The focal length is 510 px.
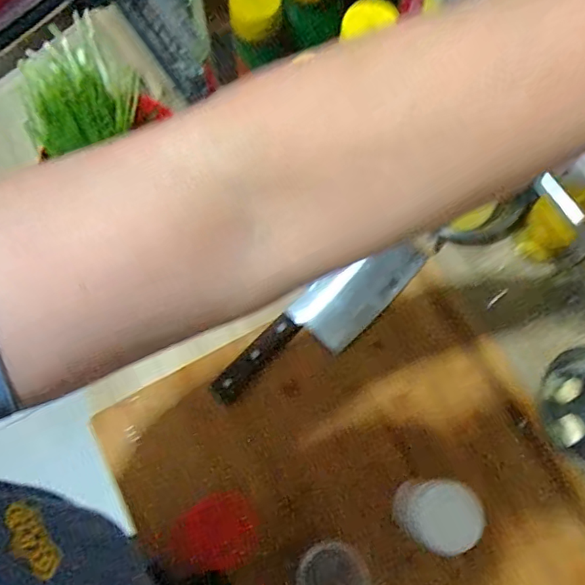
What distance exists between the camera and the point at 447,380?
0.563 metres

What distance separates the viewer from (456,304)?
2.039 feet

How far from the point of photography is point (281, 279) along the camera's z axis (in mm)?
185

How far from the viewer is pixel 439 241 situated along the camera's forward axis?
639 millimetres

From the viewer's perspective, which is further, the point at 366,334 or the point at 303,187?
the point at 366,334

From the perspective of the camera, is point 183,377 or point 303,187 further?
point 183,377

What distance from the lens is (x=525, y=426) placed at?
542mm

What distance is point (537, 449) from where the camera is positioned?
0.536 meters

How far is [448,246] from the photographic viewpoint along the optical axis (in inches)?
25.18

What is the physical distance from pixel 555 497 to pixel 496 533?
0.230 ft

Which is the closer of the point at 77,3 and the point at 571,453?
the point at 571,453

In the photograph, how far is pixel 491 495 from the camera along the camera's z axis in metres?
0.535

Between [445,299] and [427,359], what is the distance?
3.37 inches

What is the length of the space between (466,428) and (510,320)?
0.149 metres

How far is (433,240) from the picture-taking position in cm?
63.4

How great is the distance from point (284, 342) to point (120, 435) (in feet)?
0.661

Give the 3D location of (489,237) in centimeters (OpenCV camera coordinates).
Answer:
(24.9, -6.9, 64.8)

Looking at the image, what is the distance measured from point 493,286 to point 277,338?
0.276 meters

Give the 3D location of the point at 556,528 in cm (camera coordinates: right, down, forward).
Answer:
(26.6, 23.8, 51.7)

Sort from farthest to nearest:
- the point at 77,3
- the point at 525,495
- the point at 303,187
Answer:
the point at 77,3 > the point at 525,495 > the point at 303,187

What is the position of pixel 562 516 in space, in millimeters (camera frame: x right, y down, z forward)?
(273, 226, 518)

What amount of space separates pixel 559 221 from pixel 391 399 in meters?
0.296

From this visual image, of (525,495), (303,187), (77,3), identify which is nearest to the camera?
(303,187)
